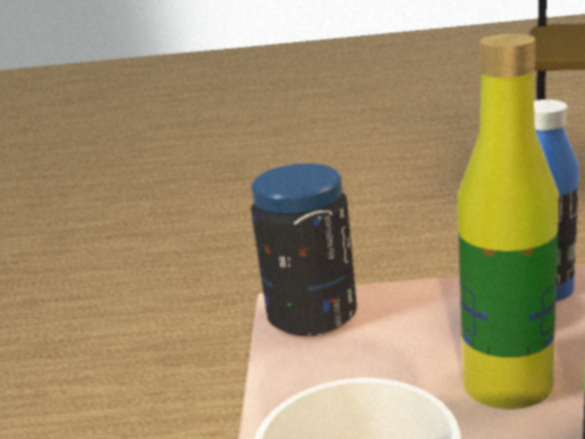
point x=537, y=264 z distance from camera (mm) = 494
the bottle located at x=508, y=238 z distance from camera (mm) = 485
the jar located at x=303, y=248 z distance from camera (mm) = 608
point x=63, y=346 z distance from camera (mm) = 2028
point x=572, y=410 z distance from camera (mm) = 526
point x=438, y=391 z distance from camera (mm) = 561
